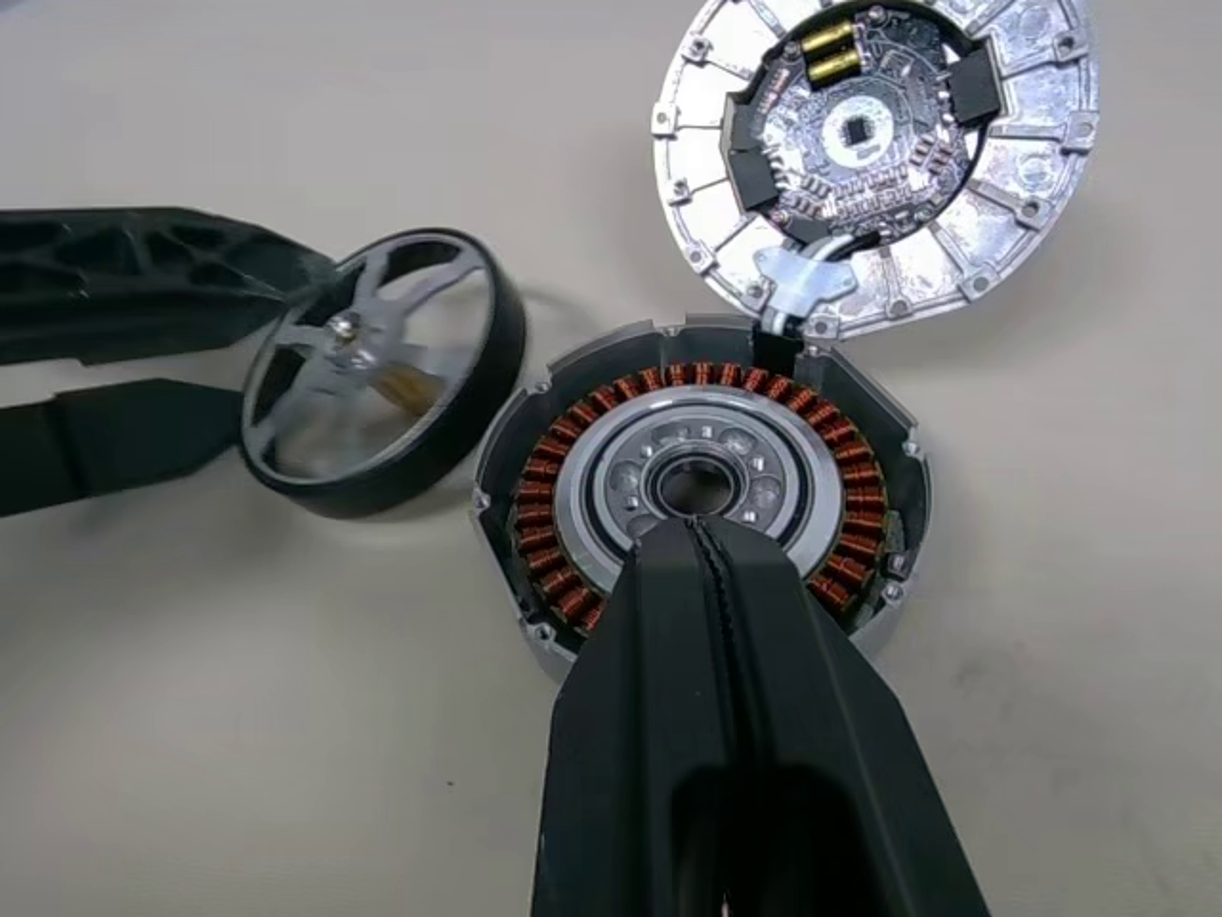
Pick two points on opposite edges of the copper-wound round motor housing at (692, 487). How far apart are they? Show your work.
Actual size ≈ 9.1 cm
Endpoints: (475, 493), (928, 481)
Apparent size = √((928 - 475)² + (493 - 481)²) = 453 px
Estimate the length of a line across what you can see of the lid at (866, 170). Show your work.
Actual size ≈ 9.0 cm
Endpoints: (655, 170), (1083, 170)
Apparent size = 1083 - 655 = 428 px
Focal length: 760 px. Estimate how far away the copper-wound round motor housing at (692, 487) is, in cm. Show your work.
Distance from the camera = focal length × actual size / apparent size = 760 × 9.1 / 453 = 15.3 cm
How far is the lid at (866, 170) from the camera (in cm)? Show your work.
Distance from the camera = focal length × actual size / apparent size = 760 × 9.0 / 428 = 16.0 cm
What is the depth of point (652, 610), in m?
0.07
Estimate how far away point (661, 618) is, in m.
0.07
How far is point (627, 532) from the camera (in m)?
0.15
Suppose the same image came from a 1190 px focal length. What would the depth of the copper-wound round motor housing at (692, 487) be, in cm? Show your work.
Distance from the camera = focal length × actual size / apparent size = 1190 × 9.1 / 453 = 23.9 cm
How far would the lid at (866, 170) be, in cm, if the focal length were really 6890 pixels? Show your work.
Distance from the camera = focal length × actual size / apparent size = 6890 × 9.0 / 428 = 144.9 cm
